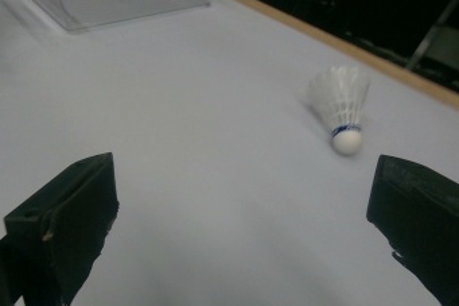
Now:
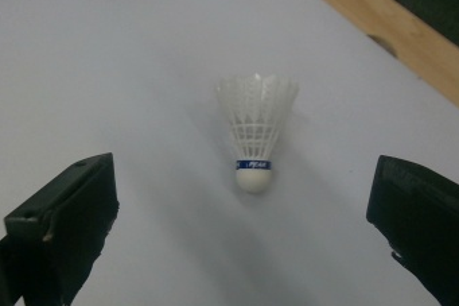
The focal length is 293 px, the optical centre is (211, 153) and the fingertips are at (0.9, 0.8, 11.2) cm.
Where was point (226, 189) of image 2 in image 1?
[325, 154]
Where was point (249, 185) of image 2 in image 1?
[345, 147]
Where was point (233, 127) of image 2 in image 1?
[328, 106]
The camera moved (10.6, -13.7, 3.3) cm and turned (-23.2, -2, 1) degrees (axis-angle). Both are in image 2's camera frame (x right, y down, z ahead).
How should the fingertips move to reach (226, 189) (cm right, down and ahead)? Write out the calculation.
Same point in image 1: (325, 154)
Lens distortion: small
With the camera's turn undone = (325, 154) rotated by (23.2, 2, -1) degrees = (347, 25)
Disparity in y = 25 - 189 = -164 px
Pixels from centre = 25 - 153 = -128 px
Depth = (focal length * move down - pixels from centre * move ahead) / disparity = (293 * (-13.7) - (-128) * 3.3) / (-164) = (-4014.1 - (-422.4)) / (-164) = -3591.7 / (-164) = 21.9 cm
Right of the camera = (x - centre x) * depth / focal length = (226 - 211) * 21.9 / 293 = 1.1 cm
Down from the camera = (y - centre y) * depth / focal length = (189 - 153) * 21.9 / 293 = 2.7 cm
From the fingertips = (right, down, depth) - fingertips = (1.1, 2.7, 21.9) - (0.9, 0.8, 11.2) = (0.2, 1.9, 10.7) cm
If I closed now, would that point be between the fingertips? no
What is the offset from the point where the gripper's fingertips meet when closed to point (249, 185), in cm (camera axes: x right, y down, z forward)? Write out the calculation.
Same point in image 1: (345, 147)
Lens distortion: small
With the camera's turn undone = (345, 147) rotated by (23.2, 2, -1) degrees = (371, 16)
Disparity in y = 16 - 185 = -169 px
Pixels from centre = 16 - 153 = -137 px
Depth = (focal length * move down - pixels from centre * move ahead) / disparity = (293 * (-13.7) - (-137) * 3.3) / (-169) = (-4014.1 - (-452.1)) / (-169) = -3562 / (-169) = 21.1 cm
Right of the camera = (x - centre x) * depth / focal length = (249 - 211) * 21.1 / 293 = 2.7 cm
Down from the camera = (y - centre y) * depth / focal length = (185 - 153) * 21.1 / 293 = 2.3 cm
From the fingertips = (right, down, depth) - fingertips = (2.7, 2.3, 21.1) - (0.9, 0.8, 11.2) = (1.8, 1.5, 9.9) cm
If I closed now, would that point be between the fingertips? no
